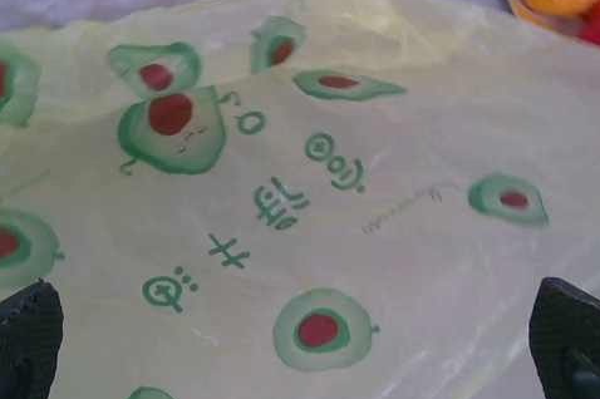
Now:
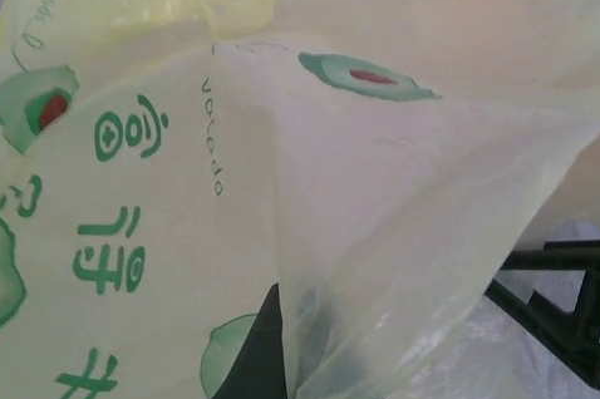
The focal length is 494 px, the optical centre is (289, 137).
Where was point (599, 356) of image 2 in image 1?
moved
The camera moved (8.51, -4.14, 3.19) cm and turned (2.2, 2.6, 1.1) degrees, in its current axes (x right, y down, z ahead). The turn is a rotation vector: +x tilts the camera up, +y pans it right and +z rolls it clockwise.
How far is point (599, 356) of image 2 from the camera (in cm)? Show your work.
Match in image 1: it moved, so can't triangulate
Estimated depth ≈ 22.2 cm
